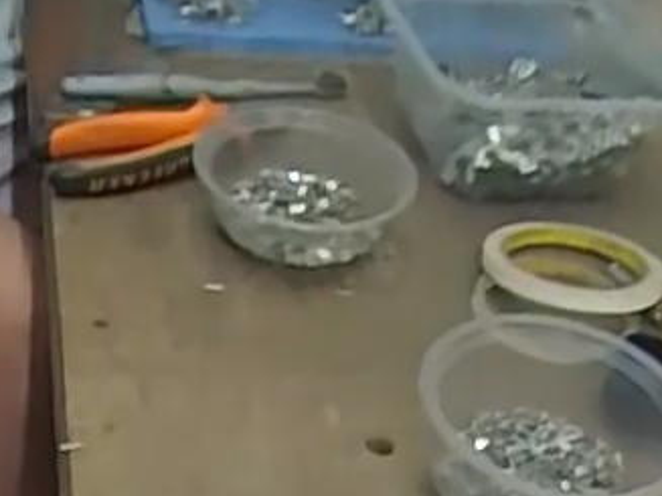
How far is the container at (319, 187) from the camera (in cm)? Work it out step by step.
Opposite edges: (196, 174), (418, 175)
True size ≈ 12.1 cm
Size in pixels = sqrt((418 - 196)^2 + (175 - 174)^2) = 222 px
Focal length ≈ 1250 px
Distance from the camera = focal length * true size / size in pixels = 1250 * 12.1 / 222 = 68.1 cm
